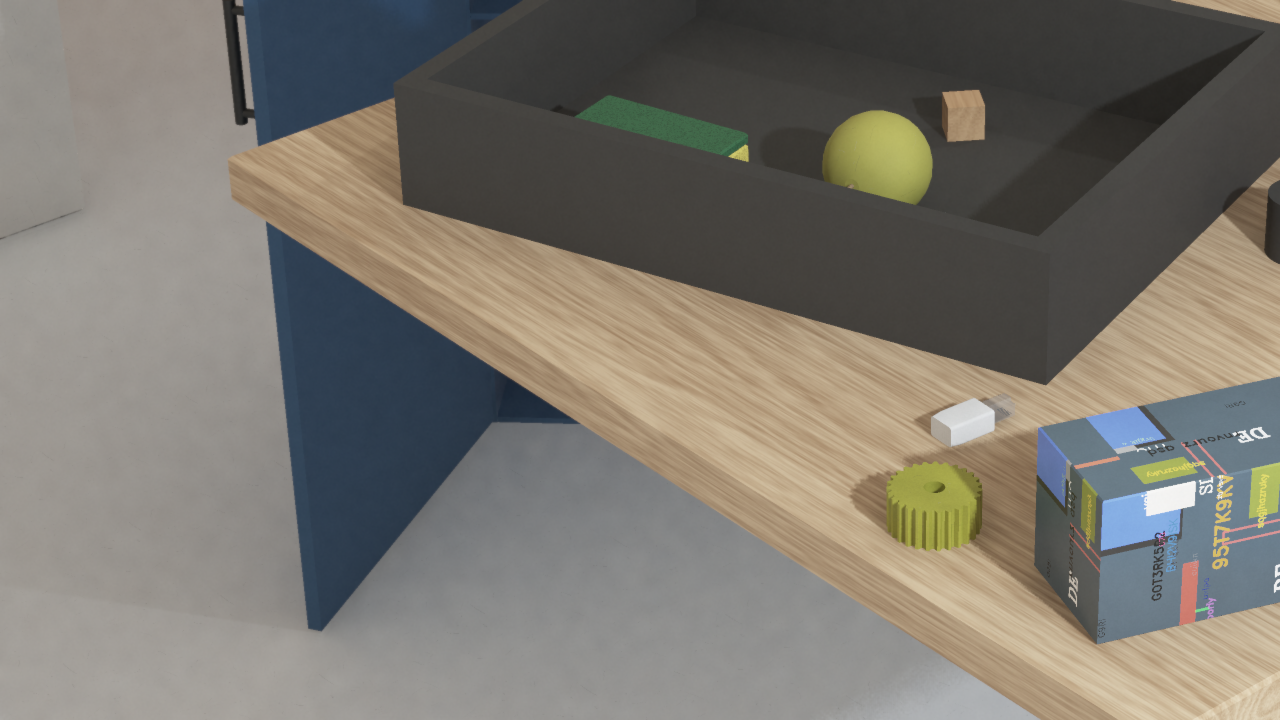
**Question:** Check which of the cube at (963, 115) and the gear at (934, 506) is farther from the camera.
**Answer:** the cube

**Question:** Check which of the surface at (850, 60) and the plug at (970, 419) is farther from the camera.
**Answer:** the surface at (850, 60)

**Question:** Check which of the surface at (1218, 681) and the surface at (578, 196) is farther from the camera.
**Answer:** the surface at (578, 196)

**Question:** Check which of the surface at (604, 85) and the surface at (862, 326) is farther from the camera.
**Answer:** the surface at (604, 85)

**Question:** camera to the surface at (923, 165) distance pls
**Answer:** 1.80m

**Question:** Find the depth of the surface at (840, 163).
**Answer:** 1.80m

